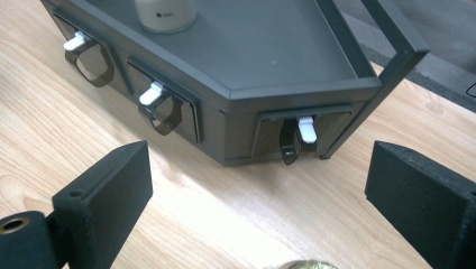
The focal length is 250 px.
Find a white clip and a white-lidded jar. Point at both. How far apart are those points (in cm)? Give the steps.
White clip: pixel (153, 93), depth: about 20.3 cm
White-lidded jar: pixel (167, 16), depth: about 20.2 cm
Offset across the image: about 6.6 cm
Depth offset = 20.3 - 20.2 = 0.1 cm
Distance = sqrt(offset across the image^2 + depth offset^2) = sqrt(6.6^2 + 0.1^2) = 6.6 cm
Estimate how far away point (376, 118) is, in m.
0.33
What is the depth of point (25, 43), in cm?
35.6
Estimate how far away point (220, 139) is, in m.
0.22
